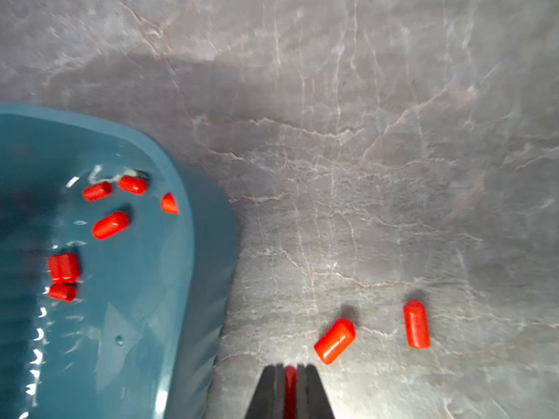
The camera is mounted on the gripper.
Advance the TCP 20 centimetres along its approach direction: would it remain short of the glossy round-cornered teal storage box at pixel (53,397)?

No

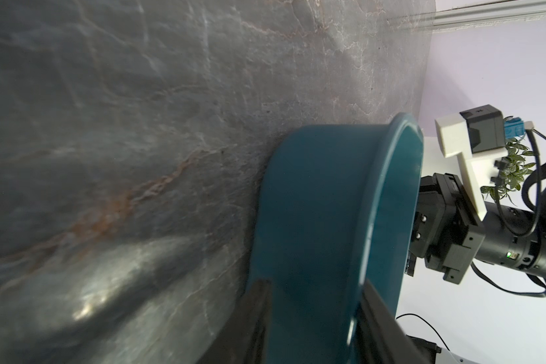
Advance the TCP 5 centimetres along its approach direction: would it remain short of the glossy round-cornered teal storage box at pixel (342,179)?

No

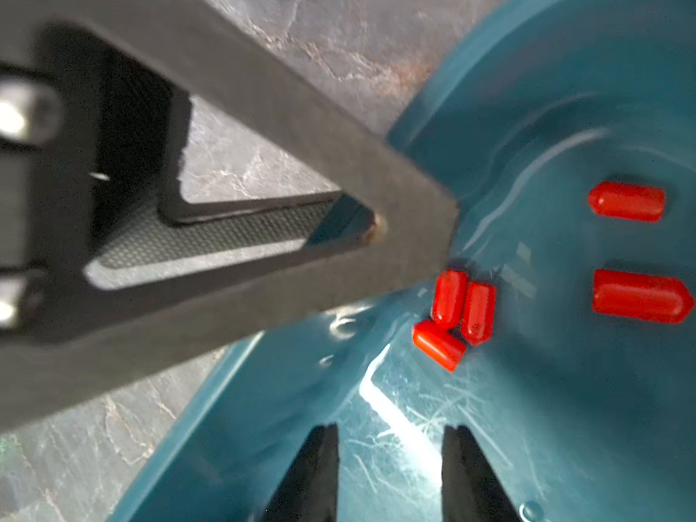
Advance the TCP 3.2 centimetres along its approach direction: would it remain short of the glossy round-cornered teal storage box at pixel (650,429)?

No

